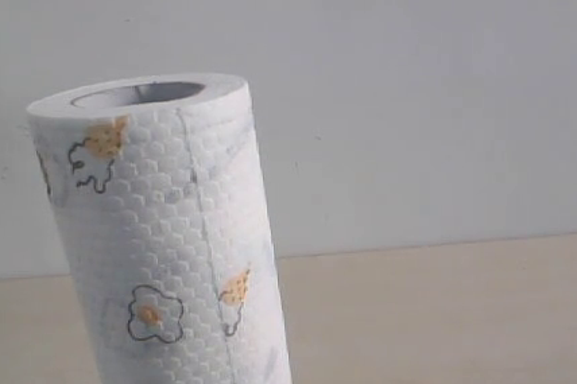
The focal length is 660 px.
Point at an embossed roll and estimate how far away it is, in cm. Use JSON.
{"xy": [151, 167], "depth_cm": 22.3}
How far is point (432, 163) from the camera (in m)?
0.666
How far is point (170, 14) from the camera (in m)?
0.594
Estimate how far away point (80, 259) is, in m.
0.246
